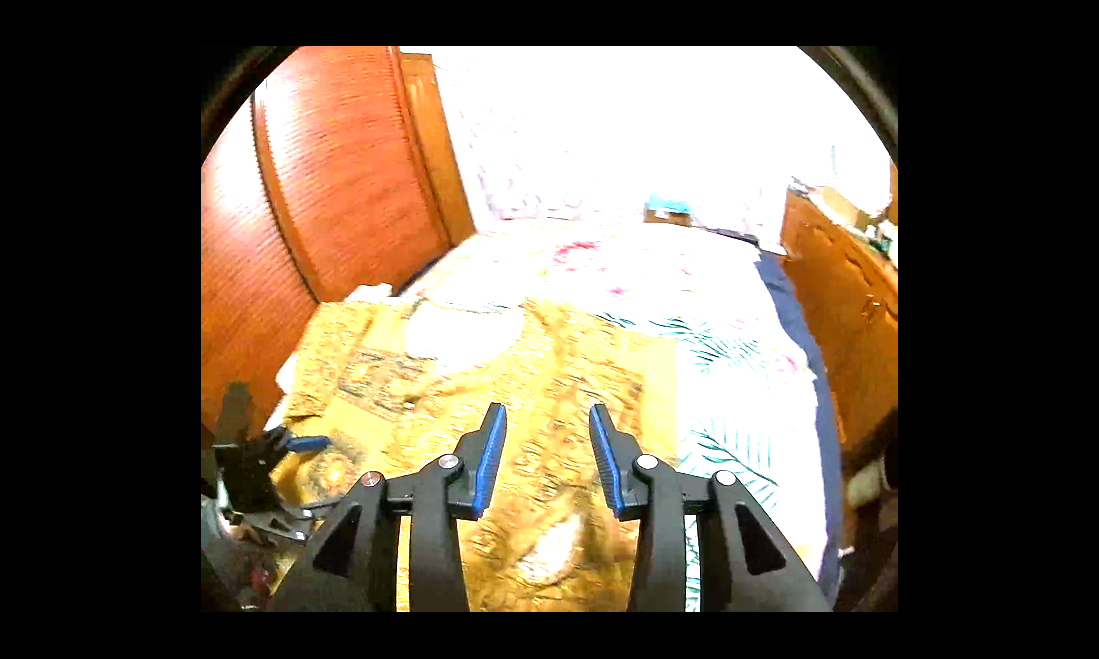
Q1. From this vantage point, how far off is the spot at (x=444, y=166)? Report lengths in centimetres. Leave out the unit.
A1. 154

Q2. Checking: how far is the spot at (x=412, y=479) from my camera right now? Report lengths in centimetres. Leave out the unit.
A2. 7

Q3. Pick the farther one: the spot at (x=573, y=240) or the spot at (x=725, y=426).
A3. spot at (x=573, y=240)

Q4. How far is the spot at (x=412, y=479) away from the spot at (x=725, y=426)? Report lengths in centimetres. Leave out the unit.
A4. 26

